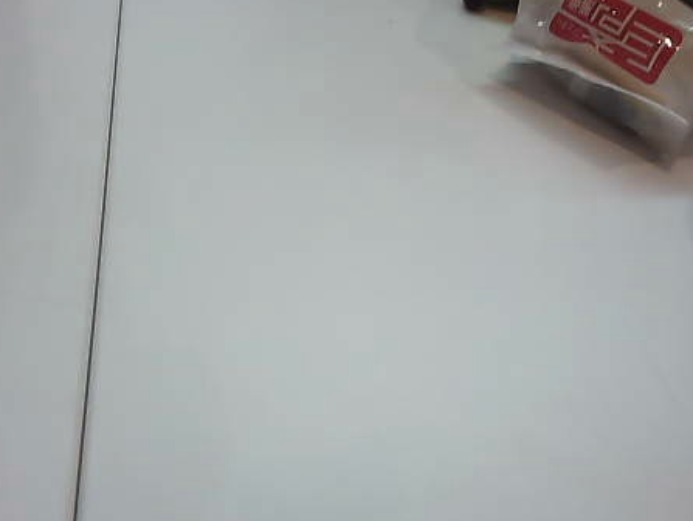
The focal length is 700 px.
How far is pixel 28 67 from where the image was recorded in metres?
0.34

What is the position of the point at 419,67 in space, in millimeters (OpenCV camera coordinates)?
(41, -108, 398)

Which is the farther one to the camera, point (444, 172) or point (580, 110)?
point (580, 110)

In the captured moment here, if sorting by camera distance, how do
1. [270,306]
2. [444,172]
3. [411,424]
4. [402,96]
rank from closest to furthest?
1. [411,424]
2. [270,306]
3. [444,172]
4. [402,96]

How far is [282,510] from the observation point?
199 millimetres

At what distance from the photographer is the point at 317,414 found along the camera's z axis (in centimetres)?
22.4

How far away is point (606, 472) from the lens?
22.5 cm

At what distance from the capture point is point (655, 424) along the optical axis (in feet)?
0.79

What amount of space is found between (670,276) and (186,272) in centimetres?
20.2

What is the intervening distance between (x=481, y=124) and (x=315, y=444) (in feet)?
0.69

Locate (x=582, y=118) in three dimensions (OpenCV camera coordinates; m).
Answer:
(0.129, -0.078, 0.387)

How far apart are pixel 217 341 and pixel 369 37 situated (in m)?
0.24

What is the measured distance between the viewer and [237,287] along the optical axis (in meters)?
0.26

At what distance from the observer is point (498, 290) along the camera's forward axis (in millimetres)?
278

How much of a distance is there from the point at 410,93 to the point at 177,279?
18.1 centimetres

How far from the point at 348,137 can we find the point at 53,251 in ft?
0.48

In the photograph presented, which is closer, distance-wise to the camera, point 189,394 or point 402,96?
point 189,394

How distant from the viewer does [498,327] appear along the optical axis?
26.3 centimetres

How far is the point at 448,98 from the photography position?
1.244 ft

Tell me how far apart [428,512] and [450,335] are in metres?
0.07

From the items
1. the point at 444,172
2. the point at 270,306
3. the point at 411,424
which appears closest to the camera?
the point at 411,424

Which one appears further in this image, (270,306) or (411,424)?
(270,306)

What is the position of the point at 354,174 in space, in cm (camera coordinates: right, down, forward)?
(0.4, -3.9, 31.8)
